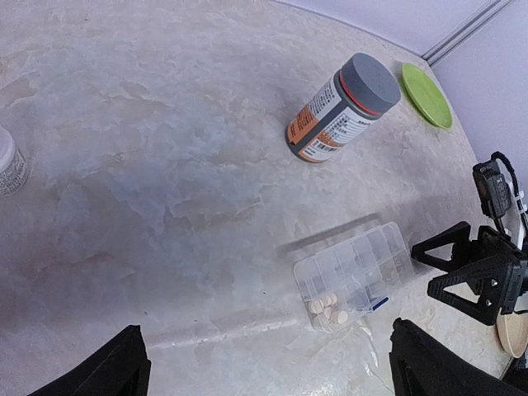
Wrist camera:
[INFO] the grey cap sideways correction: right 7.5 cm
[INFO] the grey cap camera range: 19.5 cm
